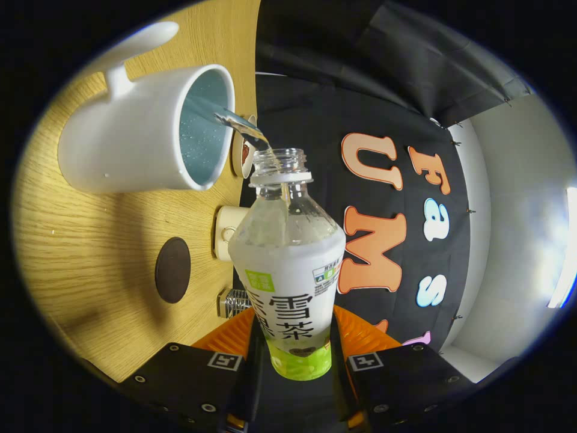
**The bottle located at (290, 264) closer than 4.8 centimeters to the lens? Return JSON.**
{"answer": false}

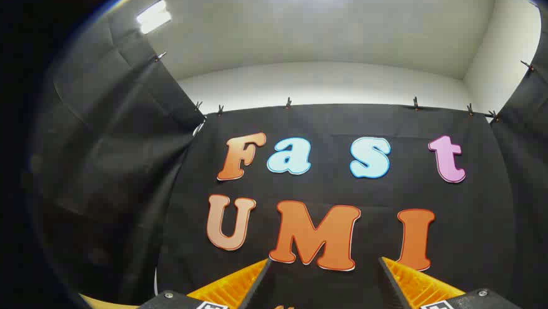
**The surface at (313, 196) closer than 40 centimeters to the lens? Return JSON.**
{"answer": false}

